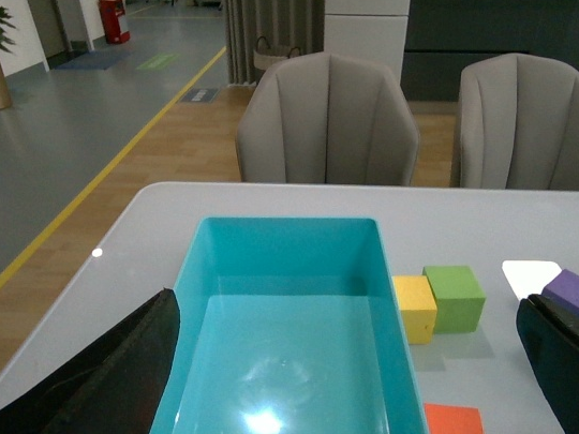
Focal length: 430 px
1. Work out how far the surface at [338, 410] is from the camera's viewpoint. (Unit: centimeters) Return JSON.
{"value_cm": 45.5}
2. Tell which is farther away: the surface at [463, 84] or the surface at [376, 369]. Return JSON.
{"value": "surface at [463, 84]"}
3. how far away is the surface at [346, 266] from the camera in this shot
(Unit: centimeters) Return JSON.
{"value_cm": 61.5}
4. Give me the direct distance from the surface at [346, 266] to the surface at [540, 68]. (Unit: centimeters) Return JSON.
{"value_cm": 73.1}
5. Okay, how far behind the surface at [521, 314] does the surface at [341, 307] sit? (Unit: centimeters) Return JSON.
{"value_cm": 48.5}
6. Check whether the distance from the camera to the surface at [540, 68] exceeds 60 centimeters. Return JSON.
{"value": true}
